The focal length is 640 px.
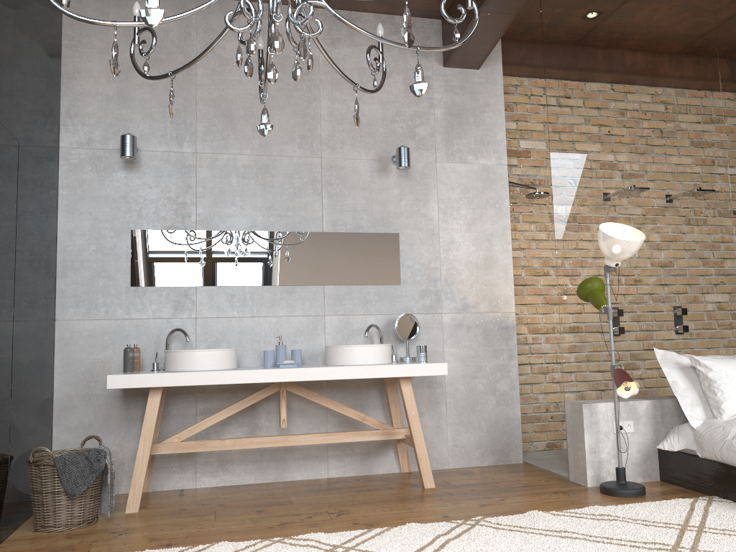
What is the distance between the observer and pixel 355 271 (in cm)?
452

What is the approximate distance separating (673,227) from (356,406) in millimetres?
2532

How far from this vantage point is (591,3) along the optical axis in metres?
4.47

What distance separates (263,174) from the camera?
14.6ft

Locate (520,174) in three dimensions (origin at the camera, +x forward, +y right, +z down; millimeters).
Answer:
(5380, 1289, -858)

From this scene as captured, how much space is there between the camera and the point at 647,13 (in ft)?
15.0

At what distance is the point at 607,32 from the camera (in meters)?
4.48

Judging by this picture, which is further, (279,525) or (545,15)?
(545,15)

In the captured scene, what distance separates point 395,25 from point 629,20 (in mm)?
1673

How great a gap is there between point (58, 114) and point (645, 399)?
166 inches

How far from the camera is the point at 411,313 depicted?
4.59m

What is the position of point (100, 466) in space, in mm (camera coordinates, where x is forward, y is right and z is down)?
(3253, -1366, 974)

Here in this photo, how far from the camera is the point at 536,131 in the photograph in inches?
215

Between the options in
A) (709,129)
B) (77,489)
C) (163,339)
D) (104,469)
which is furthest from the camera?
(709,129)

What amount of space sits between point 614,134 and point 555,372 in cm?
198

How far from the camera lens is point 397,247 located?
15.1ft

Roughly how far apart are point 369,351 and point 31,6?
278cm

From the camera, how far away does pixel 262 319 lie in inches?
171

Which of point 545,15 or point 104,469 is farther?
point 545,15

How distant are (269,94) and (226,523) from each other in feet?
9.36

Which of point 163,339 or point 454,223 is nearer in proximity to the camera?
point 163,339

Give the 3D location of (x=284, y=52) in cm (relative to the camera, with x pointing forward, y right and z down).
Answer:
(459, -60, -161)

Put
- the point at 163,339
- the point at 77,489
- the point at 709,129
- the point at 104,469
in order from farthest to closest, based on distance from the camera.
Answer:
the point at 709,129
the point at 163,339
the point at 104,469
the point at 77,489
